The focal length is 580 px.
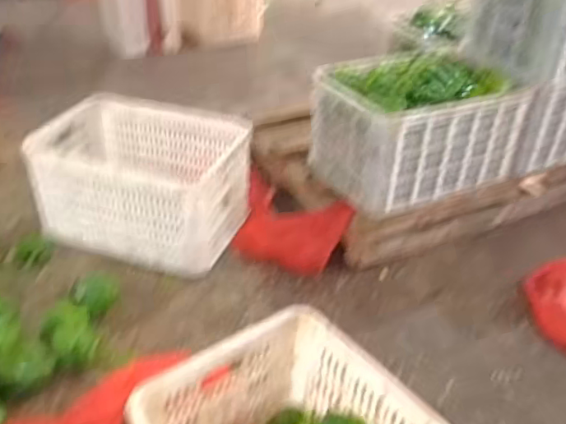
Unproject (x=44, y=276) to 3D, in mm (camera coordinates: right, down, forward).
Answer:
(-581, 157, 1399)

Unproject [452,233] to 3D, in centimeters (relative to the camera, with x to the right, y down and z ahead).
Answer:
(46.3, 6.0, 158.1)

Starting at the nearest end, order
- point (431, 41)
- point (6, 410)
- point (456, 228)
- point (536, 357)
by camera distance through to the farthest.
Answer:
point (6, 410) < point (536, 357) < point (456, 228) < point (431, 41)

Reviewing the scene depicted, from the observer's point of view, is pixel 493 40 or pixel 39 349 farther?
pixel 493 40

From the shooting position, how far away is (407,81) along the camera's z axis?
145.4 centimetres

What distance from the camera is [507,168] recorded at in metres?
1.62

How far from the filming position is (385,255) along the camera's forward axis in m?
1.47

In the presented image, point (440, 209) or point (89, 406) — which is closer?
point (89, 406)

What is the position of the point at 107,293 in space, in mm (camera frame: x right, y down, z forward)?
(-396, 185, 1299)

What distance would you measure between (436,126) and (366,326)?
513 mm

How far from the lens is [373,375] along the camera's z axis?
89.2 cm

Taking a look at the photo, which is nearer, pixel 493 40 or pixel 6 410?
pixel 6 410

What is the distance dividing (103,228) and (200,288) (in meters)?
0.29

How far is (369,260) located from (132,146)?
75.5cm

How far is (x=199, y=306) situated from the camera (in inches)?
54.92

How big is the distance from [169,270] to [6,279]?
0.38 meters

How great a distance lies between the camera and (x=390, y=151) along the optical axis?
1.38m

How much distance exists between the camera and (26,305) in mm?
1310

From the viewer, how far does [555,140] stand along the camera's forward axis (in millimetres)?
1668

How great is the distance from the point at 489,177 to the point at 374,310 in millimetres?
498

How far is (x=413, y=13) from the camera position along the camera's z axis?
6.358ft

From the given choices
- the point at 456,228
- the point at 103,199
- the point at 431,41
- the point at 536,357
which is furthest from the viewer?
the point at 431,41

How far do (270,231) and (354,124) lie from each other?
38.5 centimetres
